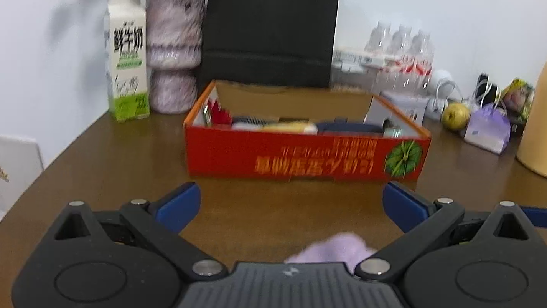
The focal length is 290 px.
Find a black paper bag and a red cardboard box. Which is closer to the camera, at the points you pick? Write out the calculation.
Black paper bag: at (271, 23), depth ≈ 52.1 cm
Red cardboard box: at (305, 155), depth ≈ 34.5 cm
Depths: 34.5 < 52.1
Closer: red cardboard box
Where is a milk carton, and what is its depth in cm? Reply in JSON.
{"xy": [127, 61], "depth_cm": 45.1}
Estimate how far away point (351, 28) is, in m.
0.660
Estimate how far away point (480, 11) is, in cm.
69.3
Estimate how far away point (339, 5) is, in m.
0.637
